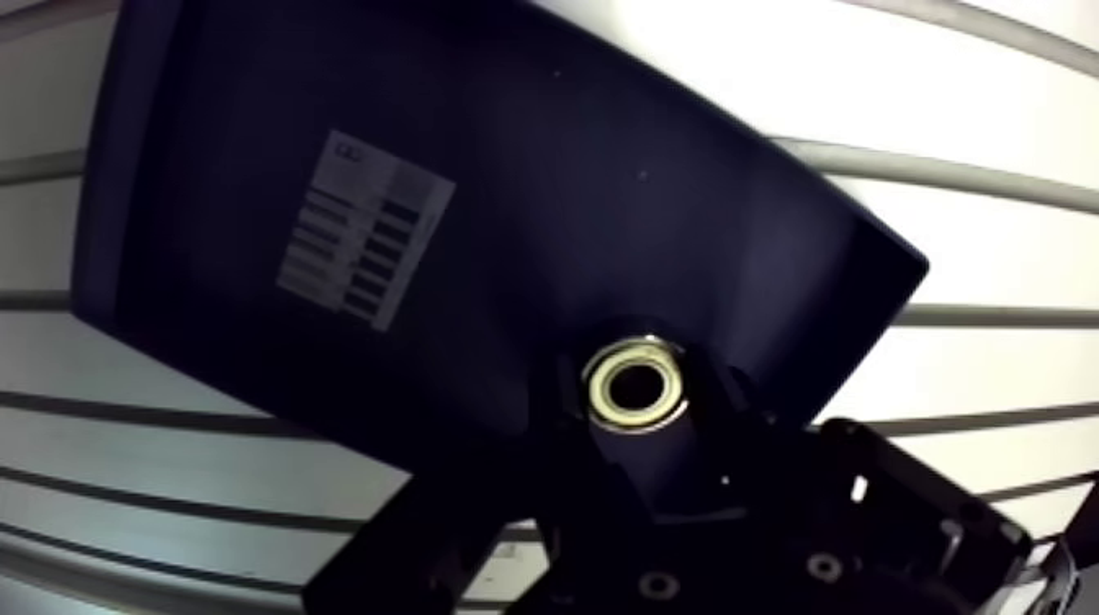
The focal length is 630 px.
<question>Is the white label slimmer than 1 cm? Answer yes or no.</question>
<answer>No.</answer>
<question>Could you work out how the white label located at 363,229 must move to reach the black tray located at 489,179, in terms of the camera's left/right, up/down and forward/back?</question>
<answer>Right: 3 cm, then up: 1 cm, then back: 1 cm.</answer>
